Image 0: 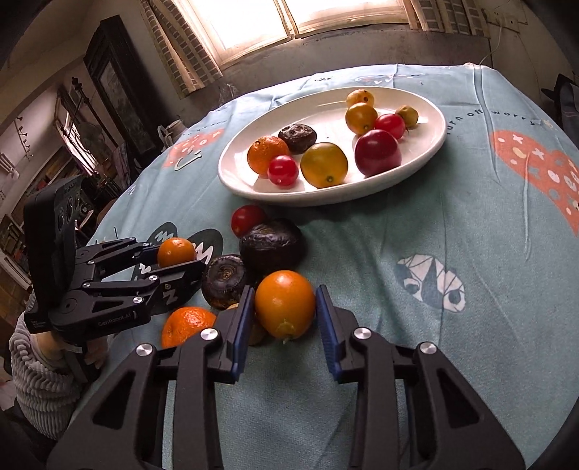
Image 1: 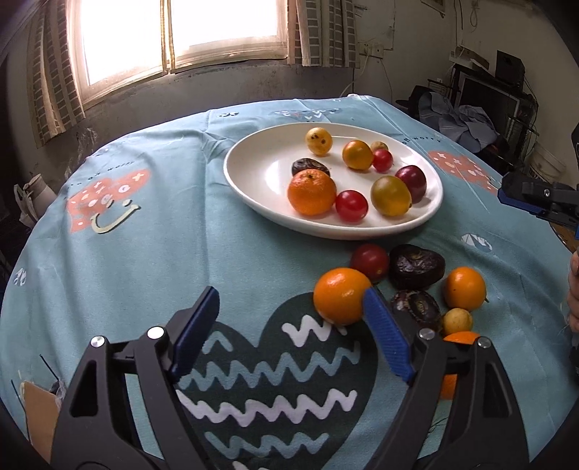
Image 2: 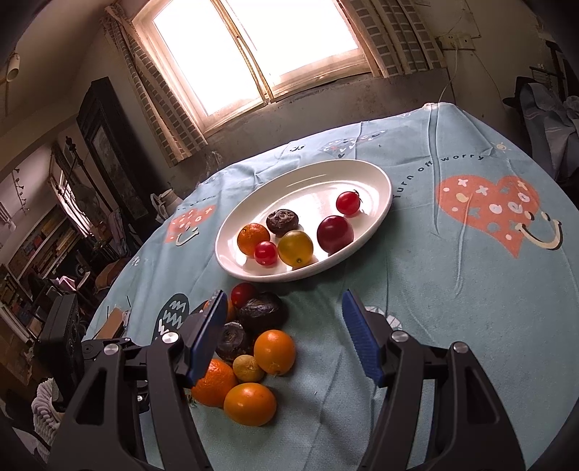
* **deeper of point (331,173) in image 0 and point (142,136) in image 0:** point (142,136) in image 0
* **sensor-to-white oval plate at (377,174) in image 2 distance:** 281 millimetres
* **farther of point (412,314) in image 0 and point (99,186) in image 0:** point (99,186) in image 0
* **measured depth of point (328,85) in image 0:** 359 millimetres
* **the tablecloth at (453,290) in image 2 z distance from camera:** 137 millimetres
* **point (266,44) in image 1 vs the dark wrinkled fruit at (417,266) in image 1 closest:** the dark wrinkled fruit at (417,266) in image 1
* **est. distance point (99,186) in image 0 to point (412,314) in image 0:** 3347 millimetres
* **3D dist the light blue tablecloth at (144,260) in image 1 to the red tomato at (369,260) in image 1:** 187 millimetres
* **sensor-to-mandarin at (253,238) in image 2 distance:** 278 millimetres
